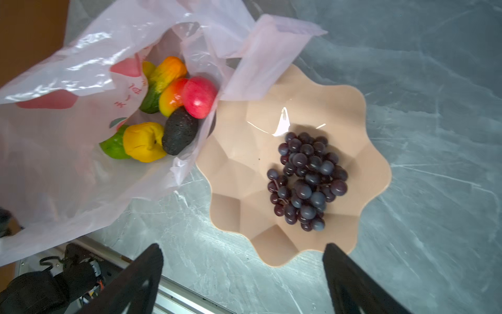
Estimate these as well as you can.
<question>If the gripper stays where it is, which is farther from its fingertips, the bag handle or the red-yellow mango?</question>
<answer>the red-yellow mango</answer>
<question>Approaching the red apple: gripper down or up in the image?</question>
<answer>up</answer>
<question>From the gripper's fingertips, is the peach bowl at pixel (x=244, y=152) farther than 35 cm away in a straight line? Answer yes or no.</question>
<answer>no</answer>
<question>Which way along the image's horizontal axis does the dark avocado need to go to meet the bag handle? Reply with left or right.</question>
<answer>right</answer>
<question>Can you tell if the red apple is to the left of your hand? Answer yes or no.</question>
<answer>yes</answer>
